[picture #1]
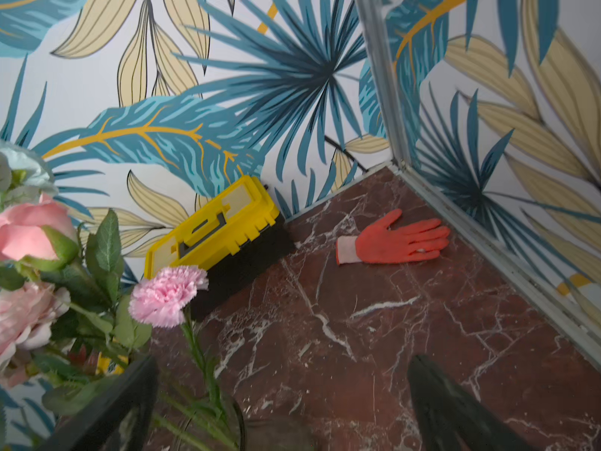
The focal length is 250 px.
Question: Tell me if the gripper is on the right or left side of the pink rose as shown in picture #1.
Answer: right

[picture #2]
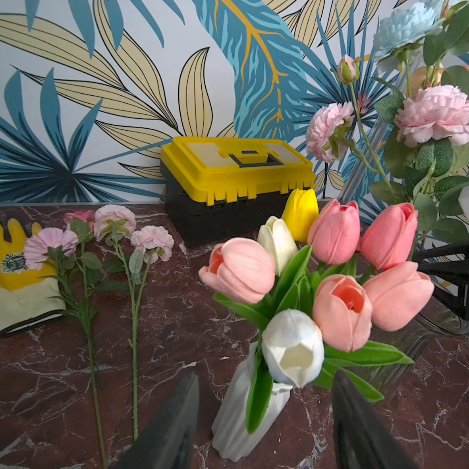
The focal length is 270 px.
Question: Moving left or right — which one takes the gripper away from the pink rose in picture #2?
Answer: left

